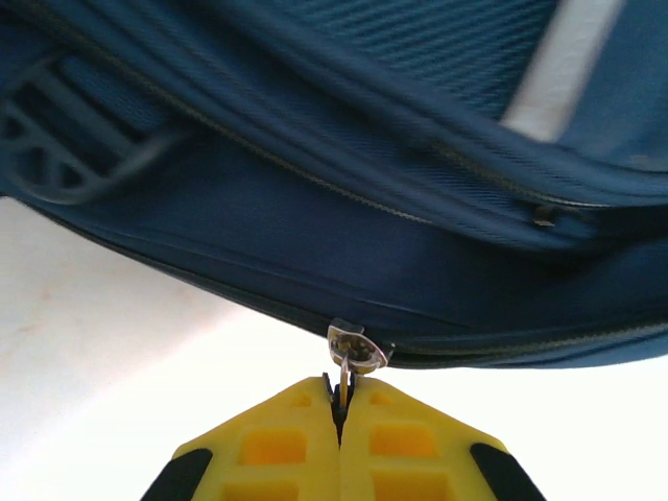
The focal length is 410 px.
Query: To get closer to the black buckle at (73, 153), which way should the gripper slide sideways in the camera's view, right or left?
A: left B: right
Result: A
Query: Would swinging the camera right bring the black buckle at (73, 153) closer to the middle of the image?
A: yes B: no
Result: B
